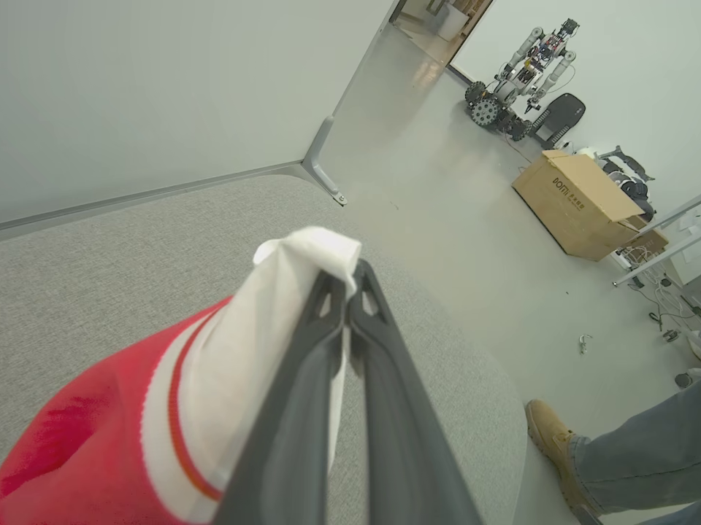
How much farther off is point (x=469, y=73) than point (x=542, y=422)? Approx. 2.71 m.
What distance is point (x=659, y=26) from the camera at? Approx. 2.75 m.
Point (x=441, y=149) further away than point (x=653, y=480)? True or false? True.
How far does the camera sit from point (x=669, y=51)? Approx. 2.78 m.
